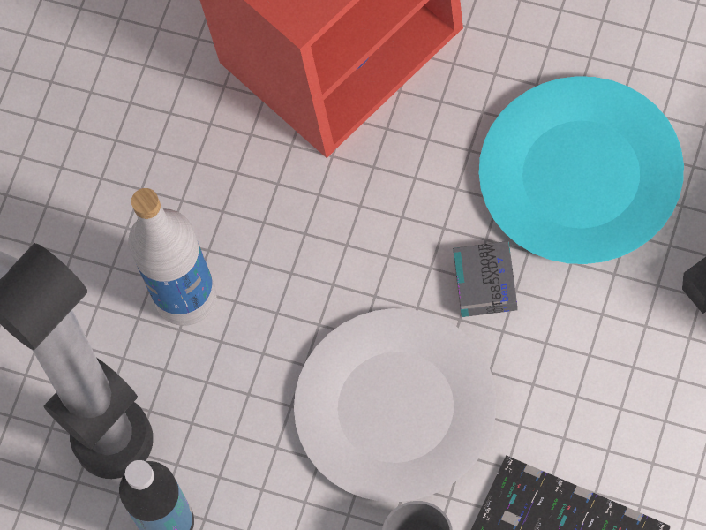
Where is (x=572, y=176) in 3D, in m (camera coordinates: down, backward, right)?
(-0.108, -3.071, 0.266)

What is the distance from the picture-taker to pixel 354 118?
311.3cm

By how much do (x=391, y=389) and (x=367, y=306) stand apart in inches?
4.40

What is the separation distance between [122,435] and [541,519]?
49.4 centimetres

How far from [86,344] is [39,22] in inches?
26.95

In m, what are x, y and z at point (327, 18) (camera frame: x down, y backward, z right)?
(-0.276, -2.841, -0.028)

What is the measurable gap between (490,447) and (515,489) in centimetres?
6.3

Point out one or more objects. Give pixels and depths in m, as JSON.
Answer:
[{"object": "box", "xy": [484, 279], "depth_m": 3.009}, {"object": "bottle", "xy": [170, 261], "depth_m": 2.870}]

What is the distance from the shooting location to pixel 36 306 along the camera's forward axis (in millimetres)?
2482

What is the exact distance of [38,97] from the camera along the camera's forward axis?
10.427 ft

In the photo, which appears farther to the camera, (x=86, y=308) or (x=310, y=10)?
(x=86, y=308)

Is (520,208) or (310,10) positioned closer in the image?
(310,10)

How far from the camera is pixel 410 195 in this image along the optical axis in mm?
3085

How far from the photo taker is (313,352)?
3.01 meters

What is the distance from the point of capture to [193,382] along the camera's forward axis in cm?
302.2

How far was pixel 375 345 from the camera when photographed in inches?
118.54

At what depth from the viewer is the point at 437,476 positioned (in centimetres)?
294.0
